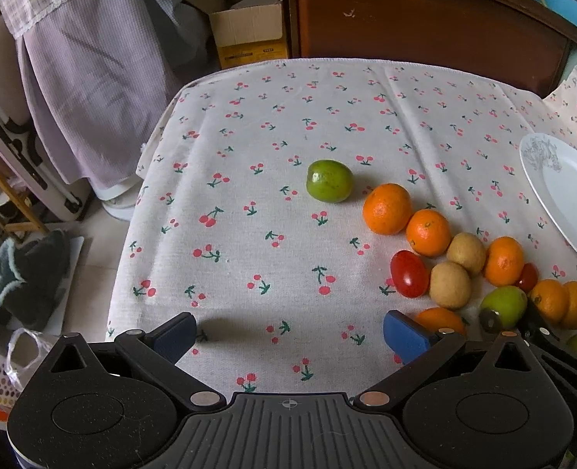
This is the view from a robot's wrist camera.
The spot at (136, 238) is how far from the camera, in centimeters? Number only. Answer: 18.7
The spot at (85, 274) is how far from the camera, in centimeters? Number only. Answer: 54.7
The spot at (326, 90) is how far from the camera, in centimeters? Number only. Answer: 28.2
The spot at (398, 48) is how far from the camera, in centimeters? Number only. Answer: 30.6
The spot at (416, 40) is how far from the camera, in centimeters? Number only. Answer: 29.2
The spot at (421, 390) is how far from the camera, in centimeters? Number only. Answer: 5.9
